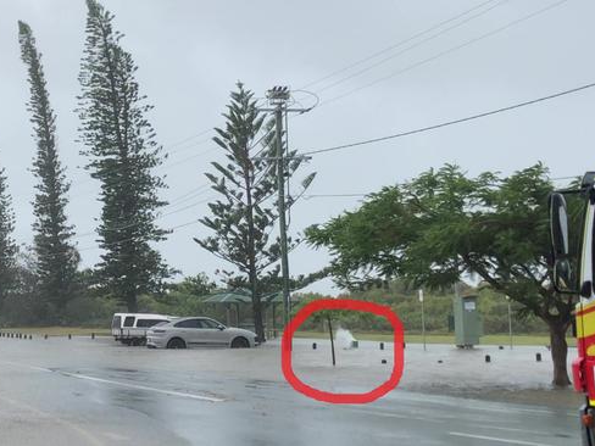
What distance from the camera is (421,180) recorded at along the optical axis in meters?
18.8

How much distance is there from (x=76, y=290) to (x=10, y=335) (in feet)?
50.0

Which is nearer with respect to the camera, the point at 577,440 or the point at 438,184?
the point at 577,440

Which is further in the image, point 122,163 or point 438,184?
point 122,163

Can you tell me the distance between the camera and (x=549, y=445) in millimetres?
10035

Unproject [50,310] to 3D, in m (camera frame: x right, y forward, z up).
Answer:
(-21.42, 72.70, -7.57)

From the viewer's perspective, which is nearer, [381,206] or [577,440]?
[577,440]

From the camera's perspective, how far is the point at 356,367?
24.5 m

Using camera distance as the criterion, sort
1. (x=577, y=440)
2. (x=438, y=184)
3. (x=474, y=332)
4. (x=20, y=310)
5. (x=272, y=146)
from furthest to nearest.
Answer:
(x=20, y=310) → (x=272, y=146) → (x=474, y=332) → (x=438, y=184) → (x=577, y=440)

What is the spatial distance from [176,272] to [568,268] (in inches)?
2210

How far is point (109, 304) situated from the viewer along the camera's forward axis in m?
77.3

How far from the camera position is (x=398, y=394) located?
58.3 feet

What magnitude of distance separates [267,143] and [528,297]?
2886cm

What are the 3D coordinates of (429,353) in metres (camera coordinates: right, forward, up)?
(4.64, 29.99, -4.60)

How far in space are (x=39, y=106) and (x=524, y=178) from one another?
60038mm

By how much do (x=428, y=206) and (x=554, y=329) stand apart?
12.1 feet

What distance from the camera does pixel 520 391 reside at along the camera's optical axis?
17.9m

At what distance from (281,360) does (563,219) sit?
889 inches

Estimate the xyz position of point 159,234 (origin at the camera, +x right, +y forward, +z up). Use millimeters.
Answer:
(-9947, 60564, -833)

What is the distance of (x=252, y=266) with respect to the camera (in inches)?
1850

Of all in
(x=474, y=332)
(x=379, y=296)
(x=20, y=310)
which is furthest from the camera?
(x=20, y=310)

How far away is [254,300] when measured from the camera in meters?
46.3

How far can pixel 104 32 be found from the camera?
60.8 meters
